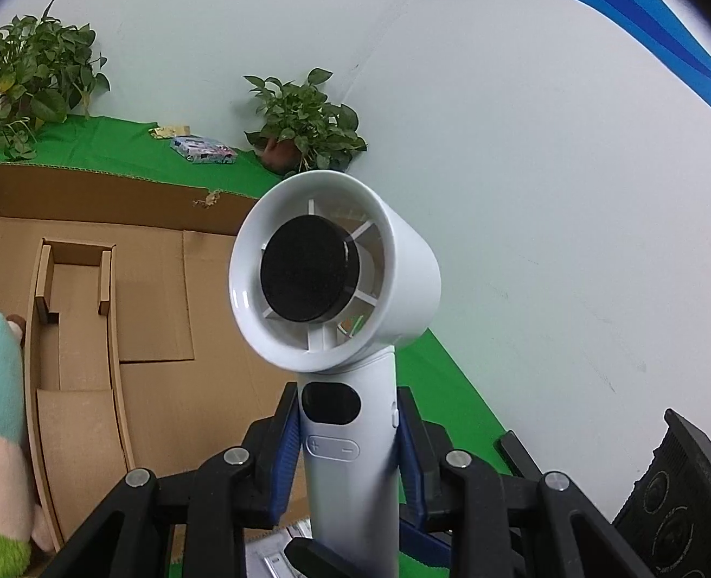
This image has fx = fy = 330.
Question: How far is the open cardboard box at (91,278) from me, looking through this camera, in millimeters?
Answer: about 239 mm

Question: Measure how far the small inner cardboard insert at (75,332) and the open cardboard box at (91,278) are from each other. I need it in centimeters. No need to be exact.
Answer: about 6 cm

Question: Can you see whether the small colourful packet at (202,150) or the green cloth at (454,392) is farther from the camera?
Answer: the small colourful packet

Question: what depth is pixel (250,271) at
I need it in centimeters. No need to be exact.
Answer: about 10 cm

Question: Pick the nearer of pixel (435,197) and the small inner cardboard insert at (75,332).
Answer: the small inner cardboard insert at (75,332)

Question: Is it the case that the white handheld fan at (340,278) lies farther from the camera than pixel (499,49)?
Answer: no

